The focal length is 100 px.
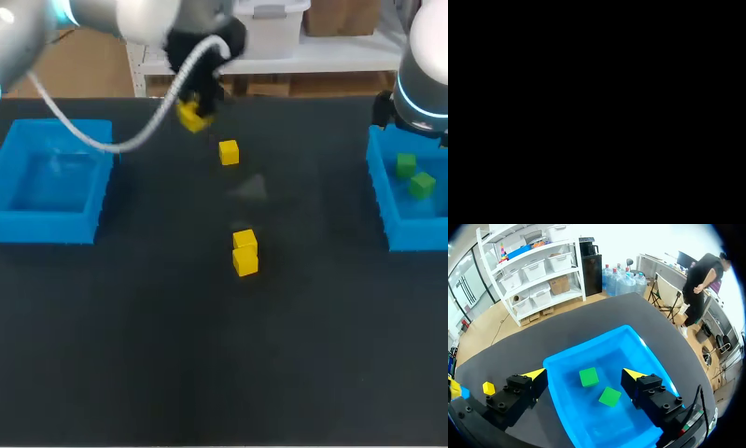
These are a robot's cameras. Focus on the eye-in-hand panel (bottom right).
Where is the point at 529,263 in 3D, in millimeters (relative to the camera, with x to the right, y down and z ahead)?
(-968, -1083, 972)

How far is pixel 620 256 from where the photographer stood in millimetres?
1493

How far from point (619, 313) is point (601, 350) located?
164mm

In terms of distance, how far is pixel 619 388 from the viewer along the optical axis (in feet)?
0.60

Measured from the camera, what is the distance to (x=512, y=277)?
0.74 m

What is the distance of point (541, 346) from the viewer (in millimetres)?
246

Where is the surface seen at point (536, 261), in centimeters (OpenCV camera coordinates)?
(-68.2, -87.4, 80.4)

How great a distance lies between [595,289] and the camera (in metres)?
1.57

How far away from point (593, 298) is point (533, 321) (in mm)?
1010

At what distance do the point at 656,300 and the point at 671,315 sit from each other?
417 millimetres

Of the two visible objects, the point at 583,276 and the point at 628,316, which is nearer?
the point at 628,316

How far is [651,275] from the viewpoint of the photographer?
6.613 ft

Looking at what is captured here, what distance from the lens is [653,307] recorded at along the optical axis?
1.104 feet

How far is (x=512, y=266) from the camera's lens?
33.91 inches

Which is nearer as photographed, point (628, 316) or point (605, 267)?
point (628, 316)

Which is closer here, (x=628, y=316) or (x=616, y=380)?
(x=616, y=380)

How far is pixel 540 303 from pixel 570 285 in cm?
62.5

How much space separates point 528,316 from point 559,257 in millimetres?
983

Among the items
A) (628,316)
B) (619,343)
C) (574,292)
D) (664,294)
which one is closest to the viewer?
(619,343)

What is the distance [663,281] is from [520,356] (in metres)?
1.30

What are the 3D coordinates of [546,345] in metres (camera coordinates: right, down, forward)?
(-0.132, 0.025, 0.249)

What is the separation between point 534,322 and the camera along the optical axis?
4.270ft

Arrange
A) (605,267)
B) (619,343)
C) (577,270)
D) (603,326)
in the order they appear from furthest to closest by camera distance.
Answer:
(605,267)
(577,270)
(603,326)
(619,343)
